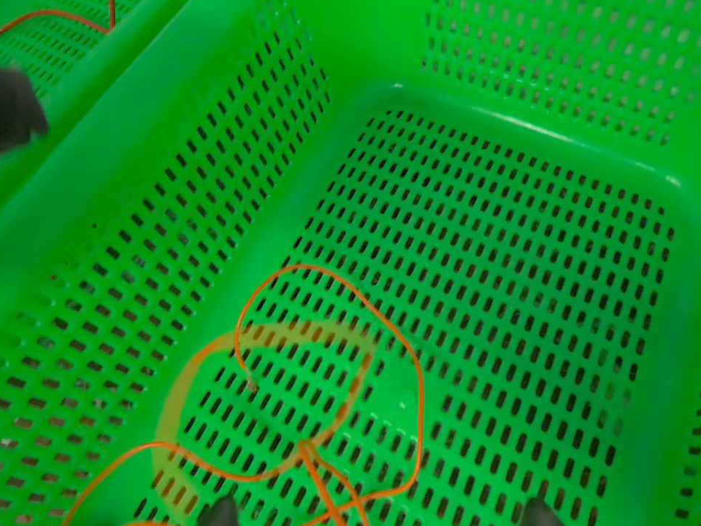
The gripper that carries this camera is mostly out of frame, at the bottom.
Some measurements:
Q: Compared with the jaws, is the green basket at <616, 137> on the left or the right?
A: right
Q: Going 400 mm along the direction the fingers point: short of the green basket at <616, 137> still? Return a boolean.
A: false
